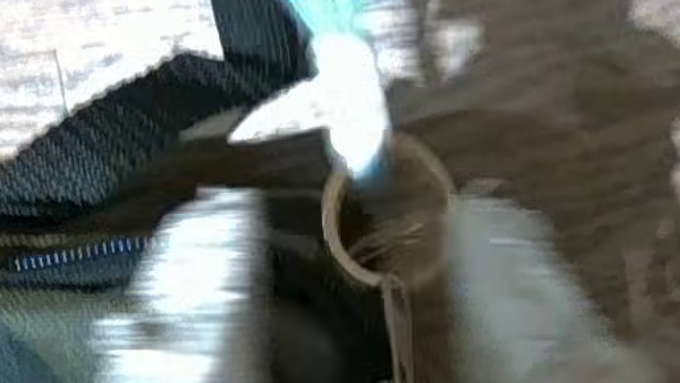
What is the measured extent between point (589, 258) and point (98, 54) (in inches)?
7.85

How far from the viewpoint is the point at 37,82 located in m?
0.319

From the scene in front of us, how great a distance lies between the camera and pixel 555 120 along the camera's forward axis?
319 millimetres

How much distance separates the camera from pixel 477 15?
1.025 ft

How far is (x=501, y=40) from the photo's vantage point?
314 mm

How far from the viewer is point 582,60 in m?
0.314

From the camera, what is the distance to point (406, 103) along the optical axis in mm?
319

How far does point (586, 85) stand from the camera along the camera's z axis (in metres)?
0.316

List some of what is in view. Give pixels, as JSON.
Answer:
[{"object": "zipper ring", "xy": [396, 206]}]

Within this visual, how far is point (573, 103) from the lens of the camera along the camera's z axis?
0.318 meters

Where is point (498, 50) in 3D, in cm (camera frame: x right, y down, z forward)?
(5.6, -5.0, 31.5)

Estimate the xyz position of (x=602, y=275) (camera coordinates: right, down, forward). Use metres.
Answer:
(0.100, 0.033, 0.330)
